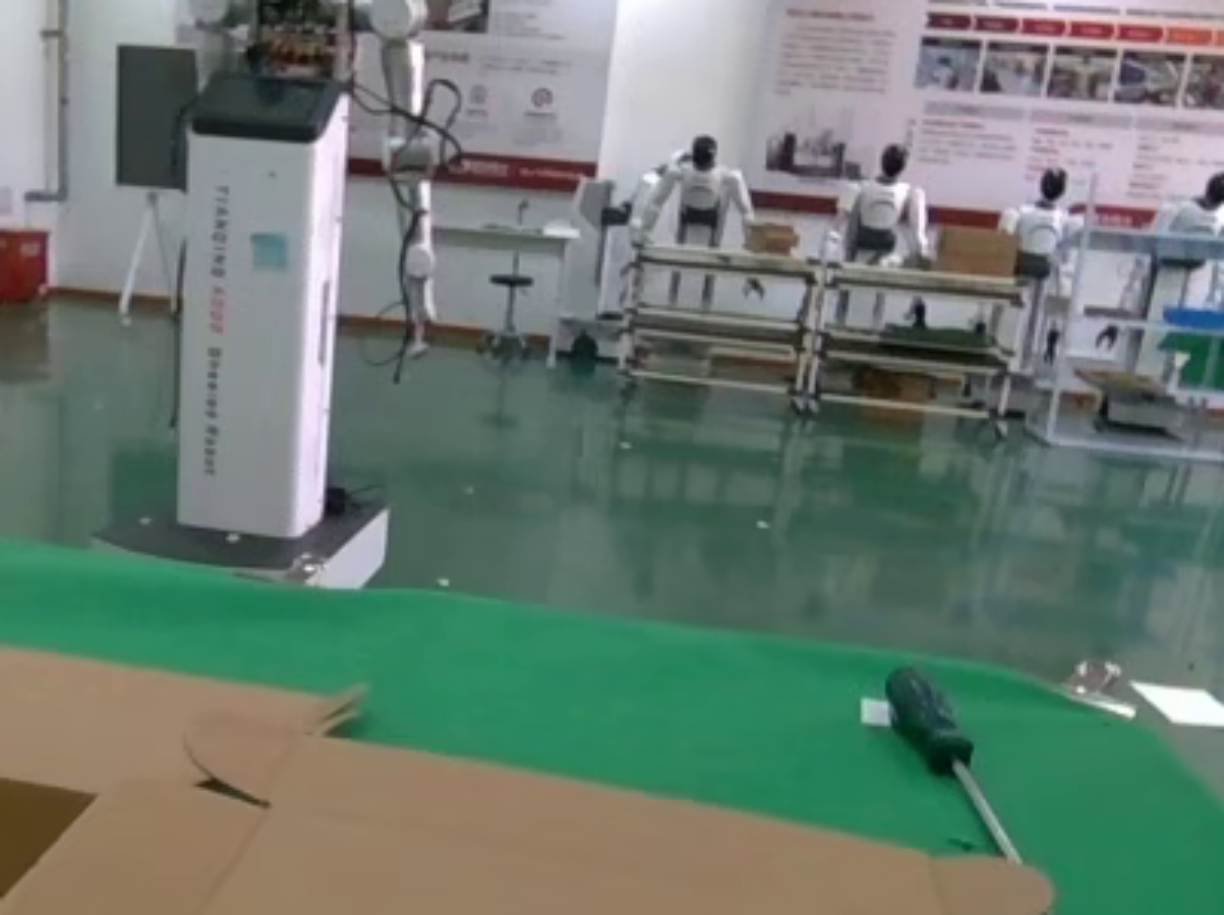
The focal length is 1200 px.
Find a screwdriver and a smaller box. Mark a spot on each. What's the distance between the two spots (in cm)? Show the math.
Screwdriver: pixel (920, 709), depth ≈ 68.1 cm
Smaller box: pixel (969, 251), depth ≈ 582.6 cm
Difference in the image plane ≈ 276.5 cm
Depth difference = 582.6 - 68.1 = 514.5 cm
Distance = √(difference in the image plane² + depth difference²) = √(276.5² + 514.5²) = 584.1 cm
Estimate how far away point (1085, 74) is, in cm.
590.7
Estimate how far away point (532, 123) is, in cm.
626.7
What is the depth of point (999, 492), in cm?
461.9
